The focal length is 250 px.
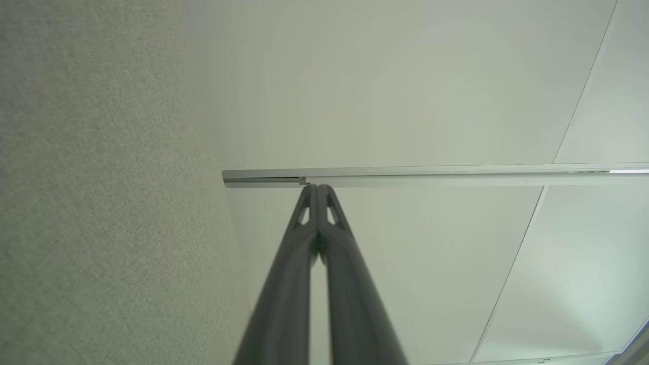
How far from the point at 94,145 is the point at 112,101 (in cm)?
4.2

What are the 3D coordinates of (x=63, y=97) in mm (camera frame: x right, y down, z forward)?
(-168, -47, 151)

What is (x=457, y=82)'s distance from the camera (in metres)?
0.655

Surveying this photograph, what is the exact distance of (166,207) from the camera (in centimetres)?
25.3

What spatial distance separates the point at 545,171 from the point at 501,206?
0.551ft

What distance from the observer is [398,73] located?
64.3 cm

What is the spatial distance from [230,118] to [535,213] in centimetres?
103.7

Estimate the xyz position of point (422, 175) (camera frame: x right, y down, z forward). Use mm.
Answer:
(305, 13, 775)

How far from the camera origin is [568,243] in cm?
88.9

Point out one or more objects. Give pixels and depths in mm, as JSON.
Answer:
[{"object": "grey tabletop", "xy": [91, 203], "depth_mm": 167}]

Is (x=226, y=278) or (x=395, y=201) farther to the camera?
(x=395, y=201)

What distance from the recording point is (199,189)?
33.1cm

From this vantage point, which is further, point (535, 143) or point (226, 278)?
point (535, 143)

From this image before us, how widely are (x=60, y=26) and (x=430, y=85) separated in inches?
27.29

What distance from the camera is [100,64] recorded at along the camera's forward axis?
181mm

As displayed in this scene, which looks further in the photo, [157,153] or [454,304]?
[454,304]

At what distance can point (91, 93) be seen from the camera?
172mm

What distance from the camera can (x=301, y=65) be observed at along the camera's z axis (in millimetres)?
634
